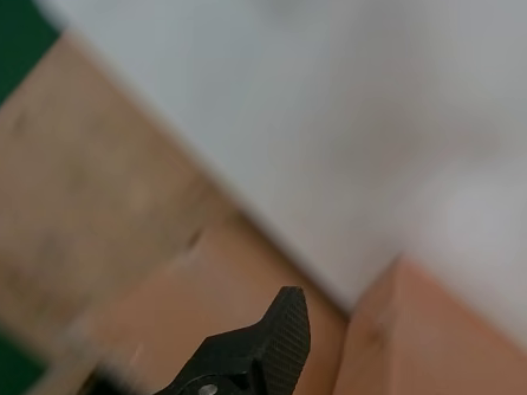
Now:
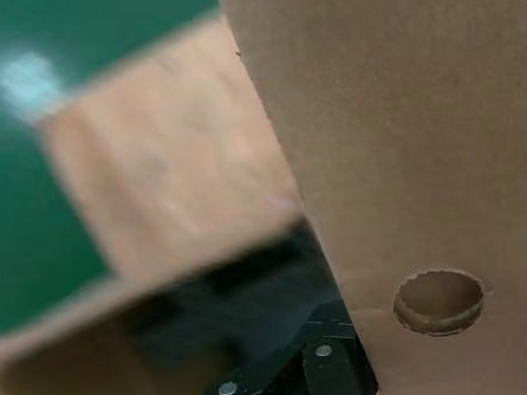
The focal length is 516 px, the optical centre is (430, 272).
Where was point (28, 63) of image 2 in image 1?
out of view
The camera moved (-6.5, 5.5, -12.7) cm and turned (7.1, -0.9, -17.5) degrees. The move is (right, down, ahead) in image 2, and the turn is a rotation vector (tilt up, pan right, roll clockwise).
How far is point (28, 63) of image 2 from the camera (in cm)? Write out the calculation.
Same point in image 1: out of view, so can't triangulate
Estimated depth ≈ 55.3 cm
